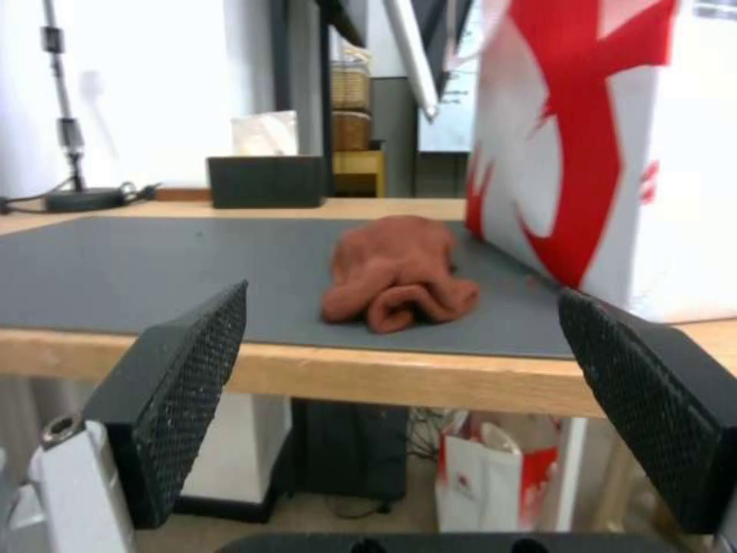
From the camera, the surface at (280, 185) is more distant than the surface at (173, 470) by 67.9 cm.
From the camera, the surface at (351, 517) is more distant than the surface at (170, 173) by 19.4 cm.
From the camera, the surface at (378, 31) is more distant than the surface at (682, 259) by 238.6 cm.
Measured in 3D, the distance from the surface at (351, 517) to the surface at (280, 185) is 78.5 cm.
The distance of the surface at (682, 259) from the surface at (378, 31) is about 273.2 cm.
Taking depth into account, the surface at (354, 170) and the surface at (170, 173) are 155.2 cm apart.
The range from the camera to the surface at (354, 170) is 239.1 cm.
